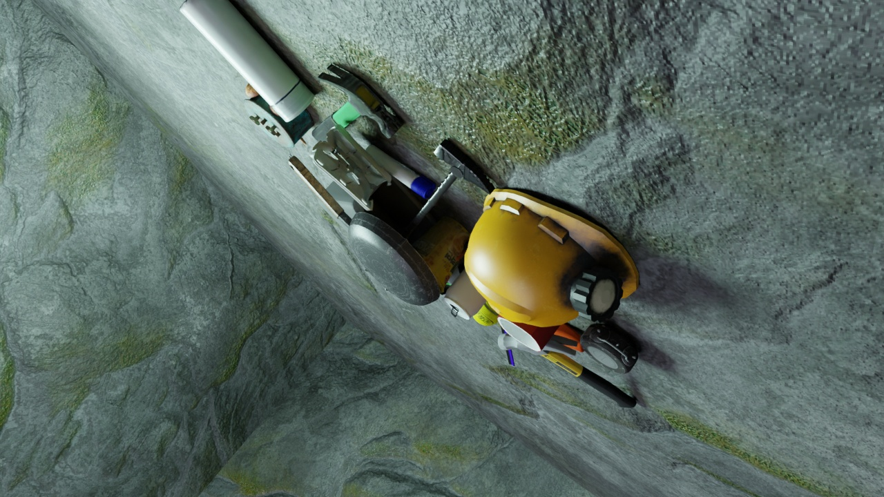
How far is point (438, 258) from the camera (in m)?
1.047
